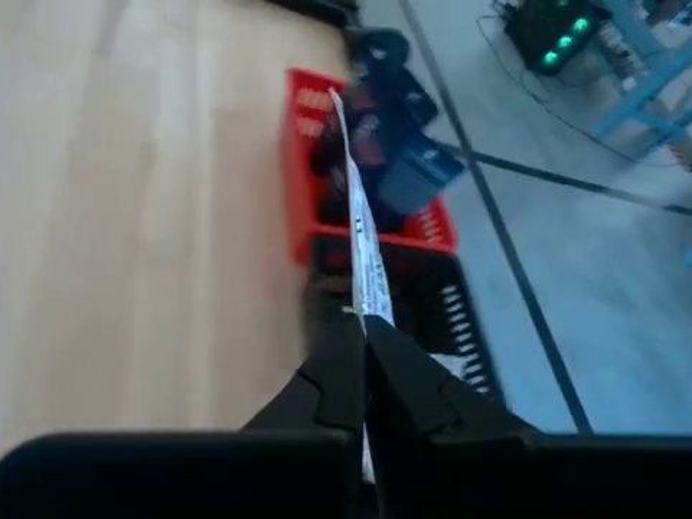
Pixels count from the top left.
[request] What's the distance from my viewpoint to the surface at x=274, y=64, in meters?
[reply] 0.441 m
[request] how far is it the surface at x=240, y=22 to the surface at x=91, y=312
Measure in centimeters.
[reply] 33.7 cm
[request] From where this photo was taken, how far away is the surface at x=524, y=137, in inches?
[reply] 99.4 in
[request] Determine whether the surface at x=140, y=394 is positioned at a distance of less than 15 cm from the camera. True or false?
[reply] false
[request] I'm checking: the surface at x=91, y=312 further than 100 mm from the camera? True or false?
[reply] true
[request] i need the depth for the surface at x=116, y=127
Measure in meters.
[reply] 0.317 m
